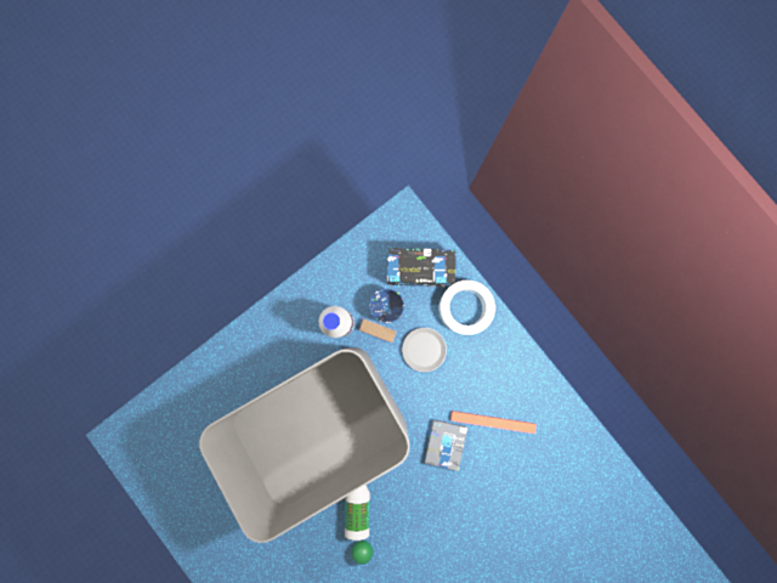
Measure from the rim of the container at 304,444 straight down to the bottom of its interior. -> About 7 inches.
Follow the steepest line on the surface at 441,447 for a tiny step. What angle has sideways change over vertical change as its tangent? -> About 90°.
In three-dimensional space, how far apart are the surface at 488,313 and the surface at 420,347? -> About 6 inches.
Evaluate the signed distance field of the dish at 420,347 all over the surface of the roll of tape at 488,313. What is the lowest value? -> About 1 inch.
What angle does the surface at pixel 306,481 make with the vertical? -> About 90°.
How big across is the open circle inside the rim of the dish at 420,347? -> About 3 inches.
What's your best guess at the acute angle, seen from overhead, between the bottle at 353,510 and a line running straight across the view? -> About 89°.
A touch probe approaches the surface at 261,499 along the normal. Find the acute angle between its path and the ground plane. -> About 0°.
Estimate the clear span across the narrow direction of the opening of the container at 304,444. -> About 8 inches.
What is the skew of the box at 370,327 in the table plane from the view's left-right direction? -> About 21°.
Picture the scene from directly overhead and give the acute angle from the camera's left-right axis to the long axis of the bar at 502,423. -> About 9°.
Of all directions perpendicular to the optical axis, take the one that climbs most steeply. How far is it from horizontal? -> About 5°.
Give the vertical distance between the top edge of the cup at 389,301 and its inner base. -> About 2 inches.
